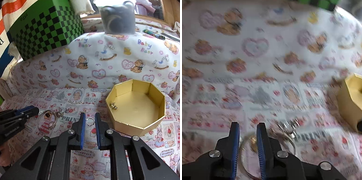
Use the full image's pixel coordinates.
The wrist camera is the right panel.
Query: Which is further off, the spot at pixel (334,156) or the spot at pixel (295,91)?
Options: the spot at pixel (295,91) | the spot at pixel (334,156)
Result: the spot at pixel (295,91)
Query: how far away is the spot at pixel (249,129) from the camera in this shot
Options: 317 millimetres | 583 millimetres | 1075 millimetres | 172 millimetres
Result: 172 millimetres
Query: Depth reading at the spot at pixel (315,92)?
Options: 254 millimetres | 164 millimetres
Result: 254 millimetres
Query: Report the depth value at the spot at pixel (301,125).
Options: 302 millimetres | 199 millimetres
Result: 199 millimetres
